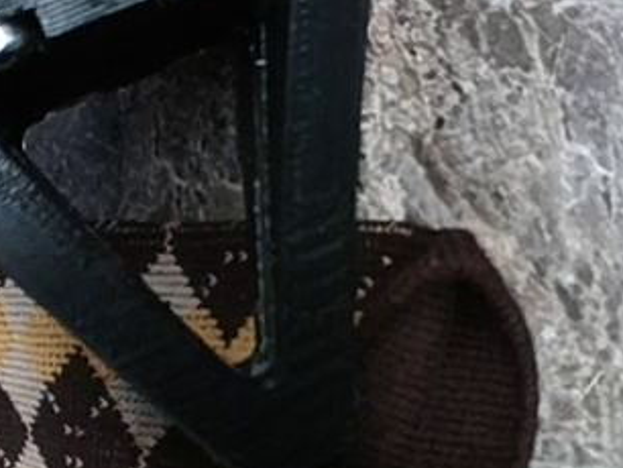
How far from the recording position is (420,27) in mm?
117

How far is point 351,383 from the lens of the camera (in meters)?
0.087

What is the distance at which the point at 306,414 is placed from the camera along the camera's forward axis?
3.39 inches

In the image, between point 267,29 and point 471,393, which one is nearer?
point 267,29

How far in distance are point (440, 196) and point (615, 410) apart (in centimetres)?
4.4

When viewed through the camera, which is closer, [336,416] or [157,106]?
[336,416]

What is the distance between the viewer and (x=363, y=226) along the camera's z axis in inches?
4.15

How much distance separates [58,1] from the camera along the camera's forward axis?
2.47 inches

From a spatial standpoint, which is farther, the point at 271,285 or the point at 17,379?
the point at 17,379

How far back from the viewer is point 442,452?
0.099 metres

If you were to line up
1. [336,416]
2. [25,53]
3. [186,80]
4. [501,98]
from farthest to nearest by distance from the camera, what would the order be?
[186,80] > [501,98] > [336,416] > [25,53]

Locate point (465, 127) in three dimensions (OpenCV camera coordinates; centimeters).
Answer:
(2.5, -1.8, 11.2)

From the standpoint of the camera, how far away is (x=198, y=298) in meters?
0.116

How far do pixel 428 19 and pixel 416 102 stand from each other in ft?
0.052

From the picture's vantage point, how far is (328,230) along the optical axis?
0.270 feet

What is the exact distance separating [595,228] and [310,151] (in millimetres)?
50

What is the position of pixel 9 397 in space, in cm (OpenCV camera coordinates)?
(-5.9, 3.2, 12.5)

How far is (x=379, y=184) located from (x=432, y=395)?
1.42 inches

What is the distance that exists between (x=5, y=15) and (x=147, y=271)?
0.218ft

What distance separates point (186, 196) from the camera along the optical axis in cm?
12.8

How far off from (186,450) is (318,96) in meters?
0.066

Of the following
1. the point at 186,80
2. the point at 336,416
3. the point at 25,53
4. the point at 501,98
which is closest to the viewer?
the point at 25,53

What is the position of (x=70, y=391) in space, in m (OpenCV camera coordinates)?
(-0.043, 0.028, 0.118)
